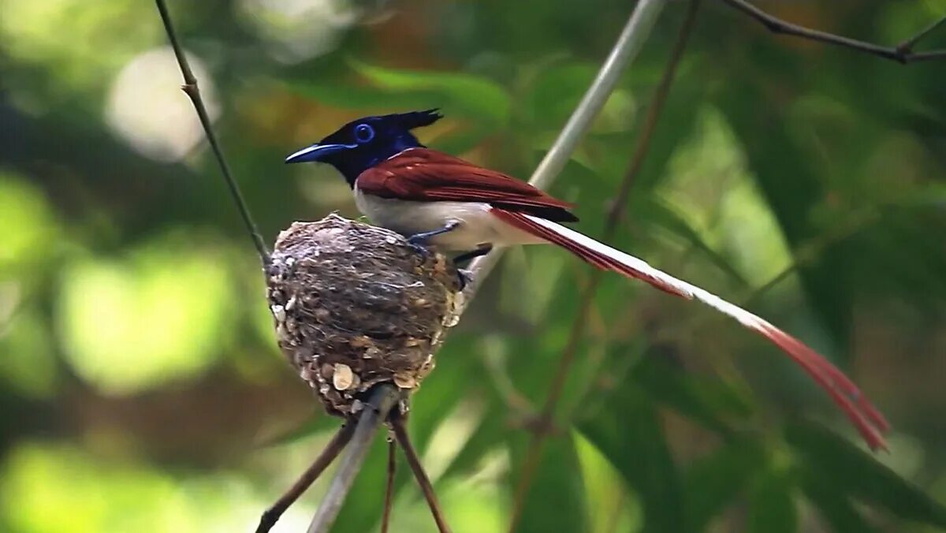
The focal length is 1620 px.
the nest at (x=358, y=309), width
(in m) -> 0.083
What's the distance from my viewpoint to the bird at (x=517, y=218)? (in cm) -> 63.6
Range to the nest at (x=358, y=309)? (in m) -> 0.693
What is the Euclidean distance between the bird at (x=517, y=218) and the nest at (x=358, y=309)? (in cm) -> 9.6
